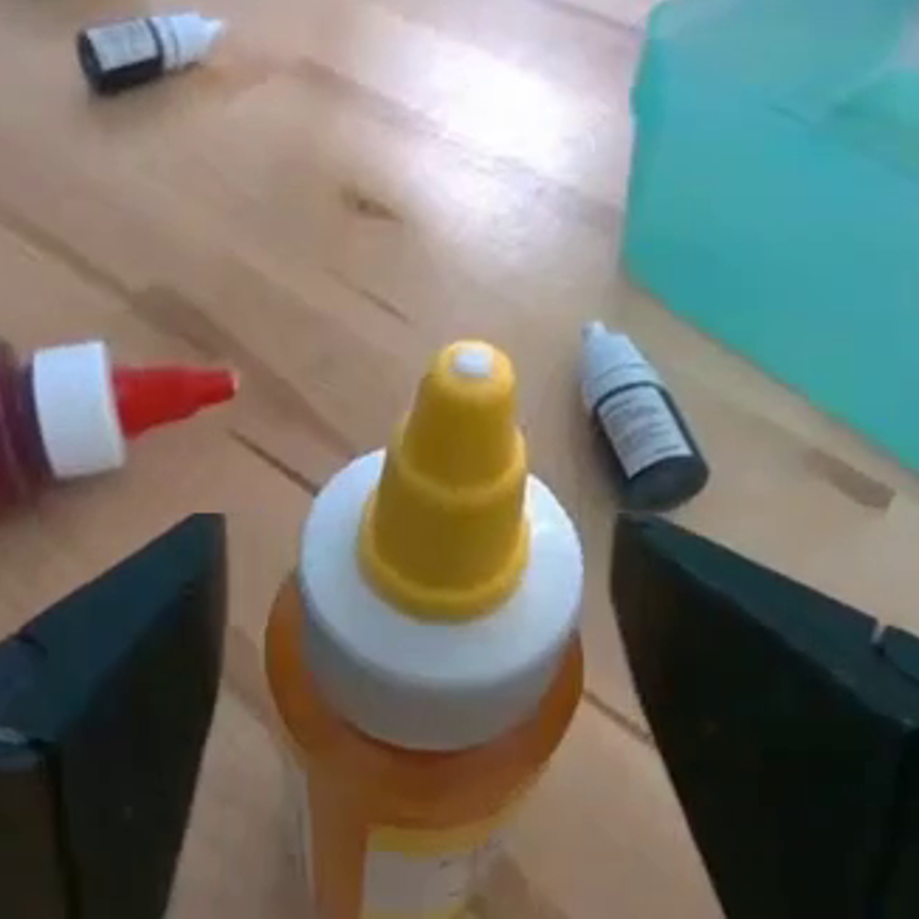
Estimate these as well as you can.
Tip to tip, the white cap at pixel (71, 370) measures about 1.1 inches.
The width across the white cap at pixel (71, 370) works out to 0.6 inches.
